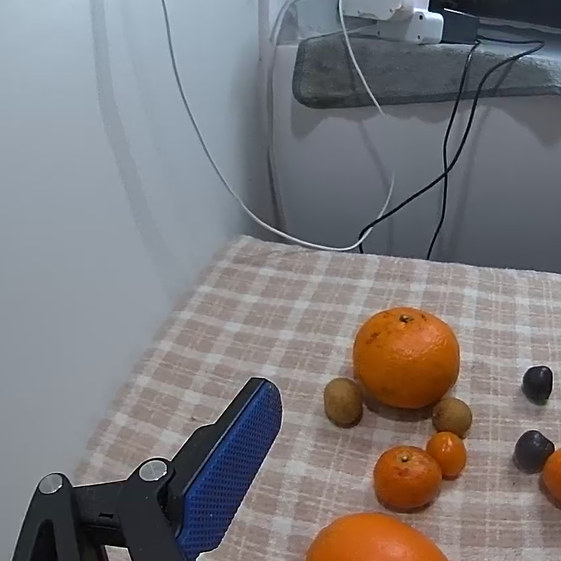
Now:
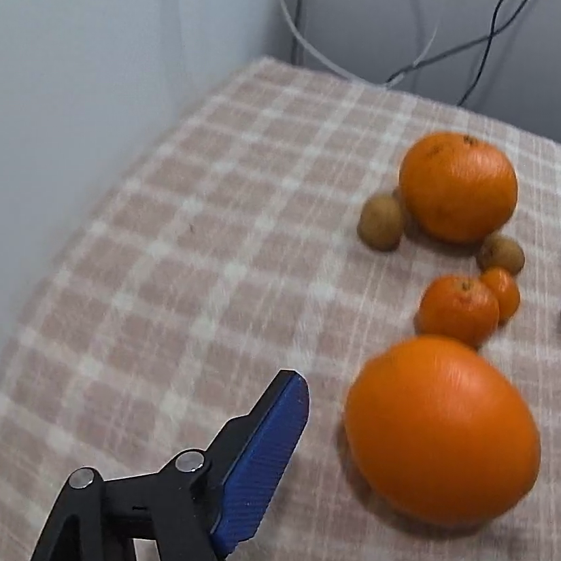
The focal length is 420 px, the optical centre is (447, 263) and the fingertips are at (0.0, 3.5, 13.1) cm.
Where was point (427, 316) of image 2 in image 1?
[378, 484]
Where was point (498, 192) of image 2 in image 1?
[432, 365]
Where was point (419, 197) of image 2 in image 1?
[367, 378]
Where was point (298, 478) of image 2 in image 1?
out of view
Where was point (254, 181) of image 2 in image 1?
[240, 370]
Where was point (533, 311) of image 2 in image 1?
[485, 459]
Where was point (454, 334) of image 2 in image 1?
[396, 500]
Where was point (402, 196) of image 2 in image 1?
[357, 375]
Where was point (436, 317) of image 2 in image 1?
[384, 485]
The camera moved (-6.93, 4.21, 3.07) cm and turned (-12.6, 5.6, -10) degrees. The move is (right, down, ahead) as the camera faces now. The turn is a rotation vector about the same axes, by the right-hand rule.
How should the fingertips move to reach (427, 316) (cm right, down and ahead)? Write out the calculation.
Match in image 1: (378, 484)
Lens distortion: too large to triangulate
Depth ≈ 19.8 cm
Right of the camera = (x - centre x) * depth / focal length = (427 - 447) * 19.8 / 420 = -0.9 cm
Down from the camera = (y - centre y) * depth / focal length = (316 - 263) * 19.8 / 420 = 2.5 cm
Offset = (right, down, depth) - fingertips = (-0.9, 2.5, 19.8) - (0.0, 3.5, 13.1) = (-0.9, -1.0, 6.7) cm
Would closing now pinch that exact spot? no
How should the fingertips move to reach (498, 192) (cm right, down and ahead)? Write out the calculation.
Match in image 1: (432, 365)
Lens distortion: small
With the camera's turn undone = (432, 365) rotated by (12.6, -5.6, 10) degrees = (382, 264)
Parallax in x = 382 - 498 = -116 px
Pixels from centre = 382 - 447 = -65 px
Depth = (focal length * move right - pixels from centre * move ahead) / parallax = (420 * (-6.93) - (-65) * 3.07) / (-116) = (-2910.6 - (-199.55)) / (-116) = -2711.05 / (-116) = 23.4 cm
Right of the camera = (x - centre x) * depth / focal length = (498 - 447) * 23.4 / 420 = 2.8 cm
Down from the camera = (y - centre y) * depth / focal length = (192 - 263) * 23.4 / 420 = -4.0 cm
Offset = (right, down, depth) - fingertips = (2.8, -4.0, 23.4) - (0.0, 3.5, 13.1) = (2.8, -7.5, 10.3) cm
Would closing now pinch that exact spot? no
